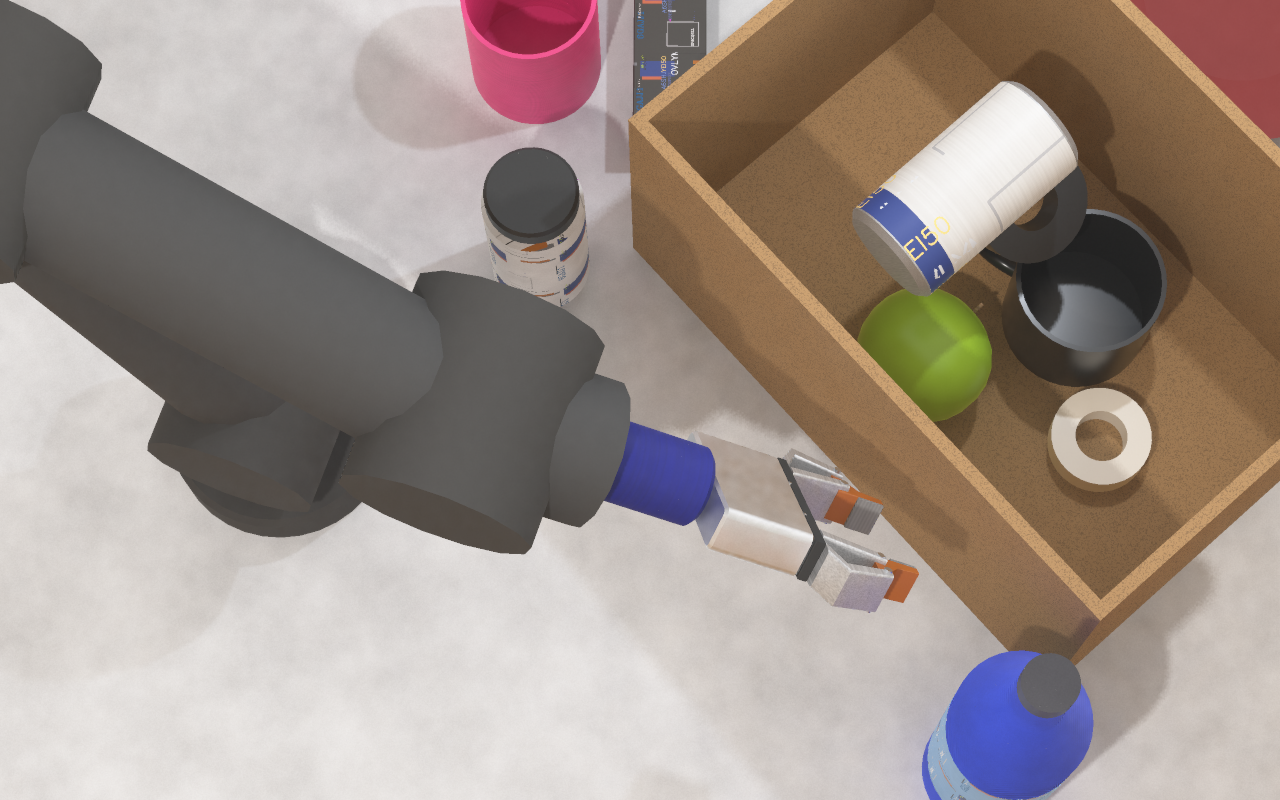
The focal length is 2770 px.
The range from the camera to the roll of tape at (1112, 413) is 1.7 m.
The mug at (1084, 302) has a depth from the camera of 1.7 m.
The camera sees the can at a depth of 1.6 m.
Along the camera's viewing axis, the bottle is 1.4 m out.
